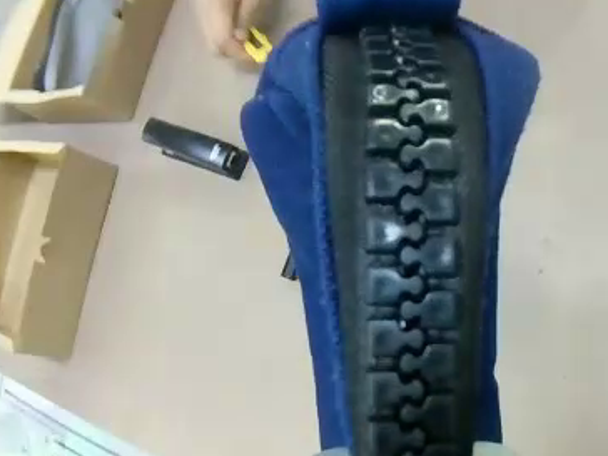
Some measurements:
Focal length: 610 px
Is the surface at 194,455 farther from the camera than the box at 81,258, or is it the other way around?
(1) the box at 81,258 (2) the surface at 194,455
(1)
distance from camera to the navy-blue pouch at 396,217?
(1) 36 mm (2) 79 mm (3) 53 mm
(2)
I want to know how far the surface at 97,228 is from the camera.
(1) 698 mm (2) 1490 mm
(1)
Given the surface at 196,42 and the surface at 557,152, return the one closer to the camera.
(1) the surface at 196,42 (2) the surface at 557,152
(2)
